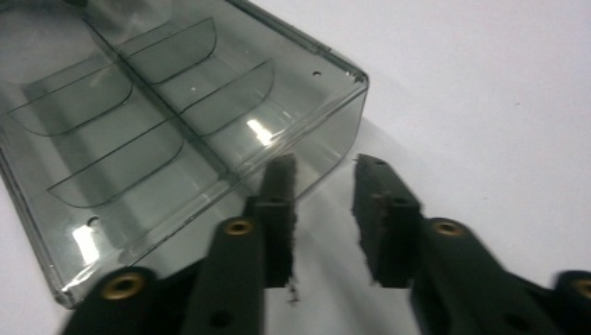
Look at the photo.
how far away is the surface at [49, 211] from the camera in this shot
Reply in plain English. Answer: Around 5.6 inches.
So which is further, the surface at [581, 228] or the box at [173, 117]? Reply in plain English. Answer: The box at [173, 117], by depth.
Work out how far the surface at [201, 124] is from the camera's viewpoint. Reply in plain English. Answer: The camera is 6.7 inches from the surface at [201, 124].
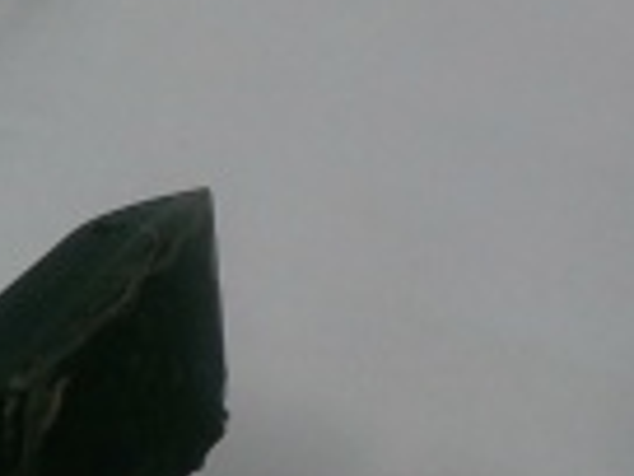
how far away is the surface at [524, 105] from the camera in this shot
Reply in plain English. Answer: Around 8.0 inches.
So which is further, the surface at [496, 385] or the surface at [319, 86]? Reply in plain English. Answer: The surface at [319, 86], by depth.
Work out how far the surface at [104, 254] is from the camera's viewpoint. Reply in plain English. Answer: The camera is 3.2 inches from the surface at [104, 254].
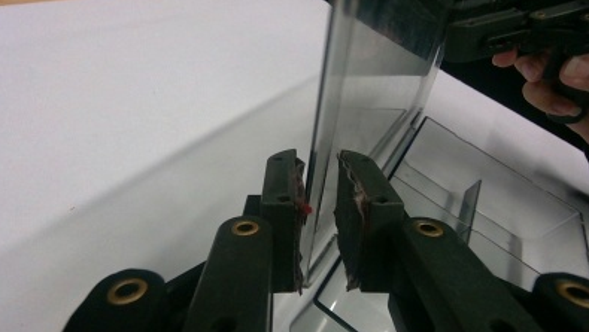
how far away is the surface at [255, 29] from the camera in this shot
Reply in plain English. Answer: Around 14.0 inches.
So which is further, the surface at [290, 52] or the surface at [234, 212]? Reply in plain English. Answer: The surface at [290, 52], by depth.
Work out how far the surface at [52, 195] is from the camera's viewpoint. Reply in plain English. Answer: The camera is 6.1 inches from the surface at [52, 195].
